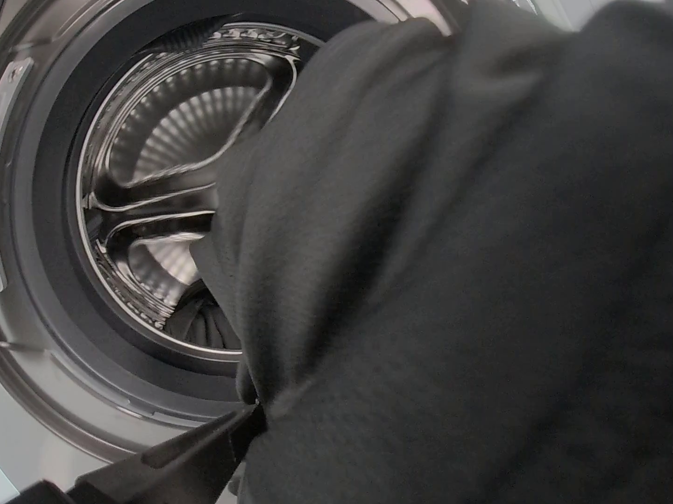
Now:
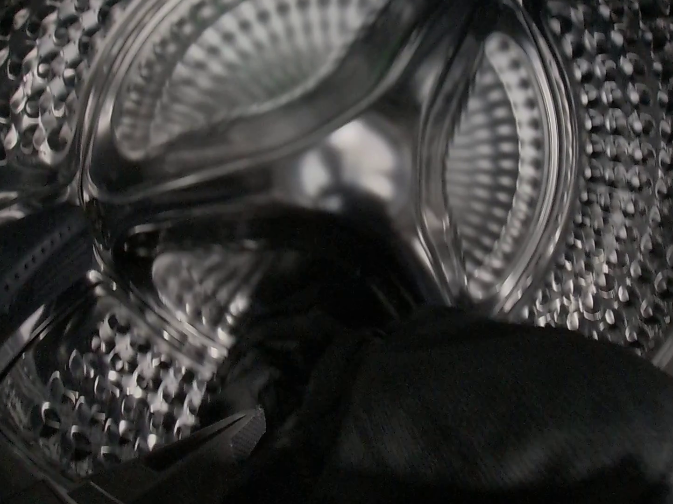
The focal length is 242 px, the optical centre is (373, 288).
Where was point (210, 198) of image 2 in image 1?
[173, 209]
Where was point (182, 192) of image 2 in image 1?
[158, 206]
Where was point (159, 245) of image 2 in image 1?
[139, 237]
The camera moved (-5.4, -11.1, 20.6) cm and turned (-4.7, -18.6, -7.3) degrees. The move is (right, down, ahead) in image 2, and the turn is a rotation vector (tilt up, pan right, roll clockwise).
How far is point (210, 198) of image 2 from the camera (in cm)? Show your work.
Same point in image 1: (173, 209)
Lens distortion: too large to triangulate
Estimated depth ≈ 15.9 cm
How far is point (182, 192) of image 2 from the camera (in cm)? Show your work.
Same point in image 1: (158, 206)
Lens distortion: too large to triangulate
Estimated depth ≈ 15.2 cm
